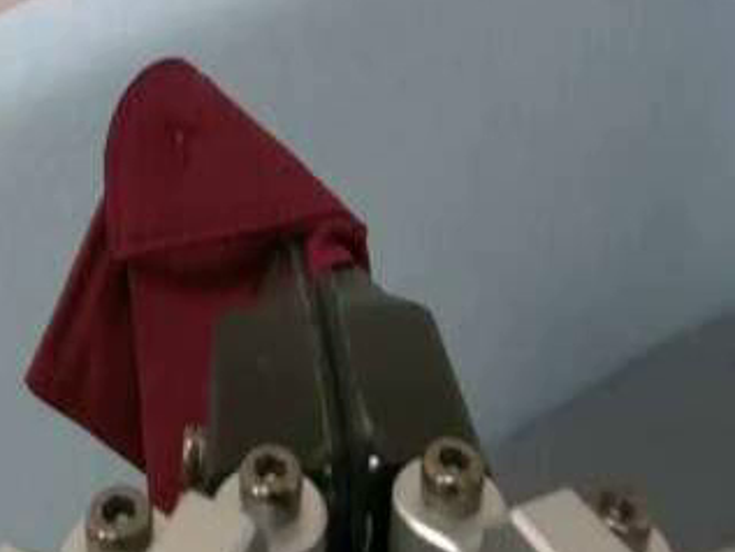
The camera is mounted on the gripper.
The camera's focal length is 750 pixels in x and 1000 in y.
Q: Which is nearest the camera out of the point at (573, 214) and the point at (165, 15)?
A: I'd say the point at (165, 15).
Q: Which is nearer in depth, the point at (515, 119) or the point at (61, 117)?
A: The point at (61, 117) sits closer.
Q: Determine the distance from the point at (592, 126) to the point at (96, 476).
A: Approximately 455 millimeters.
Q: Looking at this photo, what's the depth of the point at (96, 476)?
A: I'd say 543 millimeters.
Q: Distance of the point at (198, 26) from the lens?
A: It's about 494 millimeters away.
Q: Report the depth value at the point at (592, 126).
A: Somewhere near 668 millimeters.
